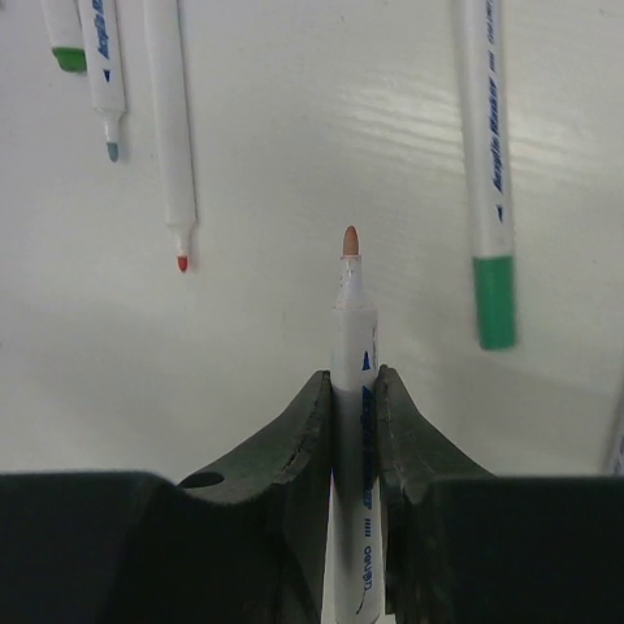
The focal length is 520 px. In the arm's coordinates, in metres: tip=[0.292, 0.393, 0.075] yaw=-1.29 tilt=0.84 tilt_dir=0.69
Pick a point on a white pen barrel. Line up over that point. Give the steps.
White pen barrel: pixel (352, 341)
Where the gripper would land: (409, 355)
Error right in the image ≈ 0.009 m, after correcting for the viewing angle (in raw pixels, the point is left of the landing spot)
Error up in the image ≈ 0.015 m
Image right, in the arm's axes = (cos(yaw), sin(yaw)) = (cos(-1.29), sin(-1.29)) = (0.277, -0.961)
Image up, in the arm's axes = (-sin(yaw), cos(yaw)) = (0.961, 0.277)
Move = error right × image right + error up × image up = 0.009 × (0.277, -0.961) + 0.015 × (0.961, 0.277) = (0.017, -0.004) m
Target = tip + move = (0.292, 0.393) + (0.017, -0.004) = (0.309, 0.389) m
Distance to move = √(0.017² + (-0.004)²) = 0.017 m
Lined up to begin with (within 0.02 m)? 0.017 < 0.02, so yes
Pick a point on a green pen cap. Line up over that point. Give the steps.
Green pen cap: pixel (494, 302)
Where the gripper would land: (409, 355)
Error right in the image ≈ 0.032 m
Error up in the image ≈ 0.021 m
Image right, in the arm's axes = (cos(yaw), sin(yaw)) = (cos(-1.29), sin(-1.29)) = (0.277, -0.961)
Image up, in the arm's axes = (-sin(yaw), cos(yaw)) = (0.961, 0.277)
Move = error right × image right + error up × image up = 0.032 × (0.277, -0.961) + 0.021 × (0.961, 0.277) = (0.029, -0.025) m
Target = tip + move = (0.292, 0.393) + (0.029, -0.025) = (0.321, 0.368) m
Distance to move = √(0.029² + (-0.025)²) = 0.038 m
Lined up to begin with (within 0.02 m)? 0.038 ≥ 0.02, so no
